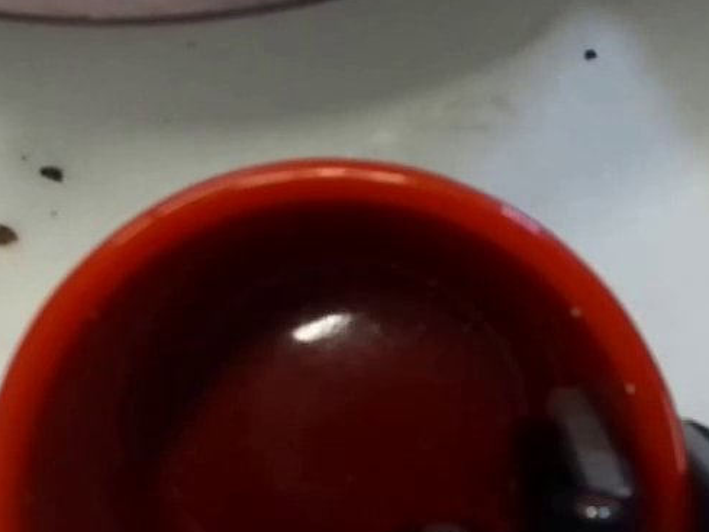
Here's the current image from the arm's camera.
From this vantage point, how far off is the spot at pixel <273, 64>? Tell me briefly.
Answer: In this image, the depth of the spot at pixel <273, 64> is roughly 9.6 inches.
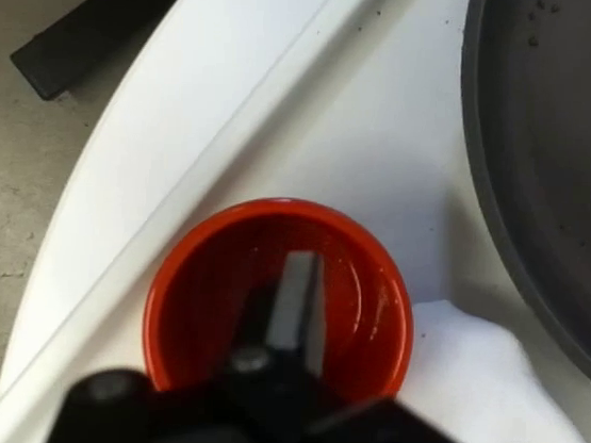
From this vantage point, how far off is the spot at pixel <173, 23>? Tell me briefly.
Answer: In this image, the depth of the spot at pixel <173, 23> is roughly 13.9 inches.
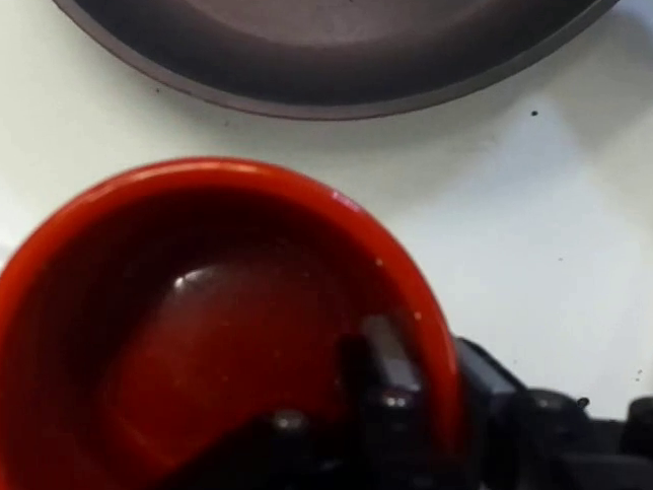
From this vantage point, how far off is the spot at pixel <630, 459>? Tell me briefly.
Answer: In this image, the depth of the spot at pixel <630, 459> is roughly 4.2 inches.
